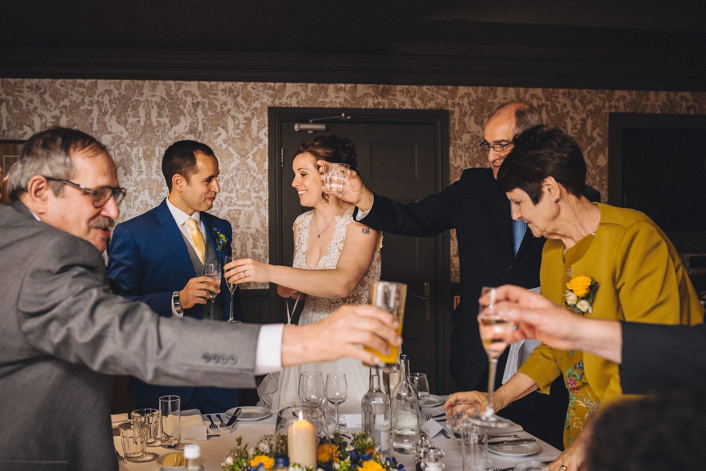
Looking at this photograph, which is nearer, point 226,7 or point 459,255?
point 459,255

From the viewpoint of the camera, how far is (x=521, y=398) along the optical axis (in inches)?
101

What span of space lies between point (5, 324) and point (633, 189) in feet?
17.3

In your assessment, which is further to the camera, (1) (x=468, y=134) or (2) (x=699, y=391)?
(1) (x=468, y=134)

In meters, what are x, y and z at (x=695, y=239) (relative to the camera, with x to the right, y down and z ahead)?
(3.19, 0.04, 5.10)

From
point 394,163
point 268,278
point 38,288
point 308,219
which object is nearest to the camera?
point 38,288

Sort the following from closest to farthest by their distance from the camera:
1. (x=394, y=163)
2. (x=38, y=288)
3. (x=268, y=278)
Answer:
(x=38, y=288) < (x=268, y=278) < (x=394, y=163)

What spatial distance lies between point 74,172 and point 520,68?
4282mm

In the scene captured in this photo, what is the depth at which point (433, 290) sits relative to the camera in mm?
4758

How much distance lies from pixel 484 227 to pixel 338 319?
1717mm

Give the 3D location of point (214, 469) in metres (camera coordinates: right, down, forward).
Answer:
(-0.42, 0.70, 1.64)

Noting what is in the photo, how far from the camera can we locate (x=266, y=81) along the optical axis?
456 centimetres

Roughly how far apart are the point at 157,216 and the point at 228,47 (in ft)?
6.73

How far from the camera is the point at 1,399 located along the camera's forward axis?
3.90ft

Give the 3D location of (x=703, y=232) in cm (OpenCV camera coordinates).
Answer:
(327, -3, 511)

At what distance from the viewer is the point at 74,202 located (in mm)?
1305

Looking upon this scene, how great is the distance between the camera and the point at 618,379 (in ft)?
5.28

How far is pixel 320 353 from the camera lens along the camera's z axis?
3.76 ft

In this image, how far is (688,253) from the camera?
5066 mm

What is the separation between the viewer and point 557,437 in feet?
8.87

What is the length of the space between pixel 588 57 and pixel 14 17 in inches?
177

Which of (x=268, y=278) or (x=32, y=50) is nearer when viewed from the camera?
(x=268, y=278)

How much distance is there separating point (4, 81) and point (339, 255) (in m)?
3.35
